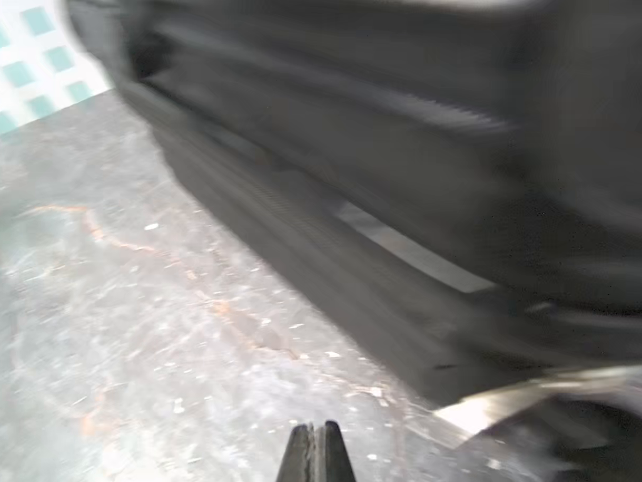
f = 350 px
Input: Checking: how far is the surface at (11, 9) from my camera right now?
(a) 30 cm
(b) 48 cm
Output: b
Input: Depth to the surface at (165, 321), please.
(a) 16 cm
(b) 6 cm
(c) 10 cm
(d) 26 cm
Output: d
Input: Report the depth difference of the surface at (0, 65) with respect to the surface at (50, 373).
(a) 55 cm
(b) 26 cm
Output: b
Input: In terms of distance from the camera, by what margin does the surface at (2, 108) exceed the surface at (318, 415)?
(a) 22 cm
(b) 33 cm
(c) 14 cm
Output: b
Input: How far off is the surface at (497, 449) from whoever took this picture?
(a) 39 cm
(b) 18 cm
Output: b
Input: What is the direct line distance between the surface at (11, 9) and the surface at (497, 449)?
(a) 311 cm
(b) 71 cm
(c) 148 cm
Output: b
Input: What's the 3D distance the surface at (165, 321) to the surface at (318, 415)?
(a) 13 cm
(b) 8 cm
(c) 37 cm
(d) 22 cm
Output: a
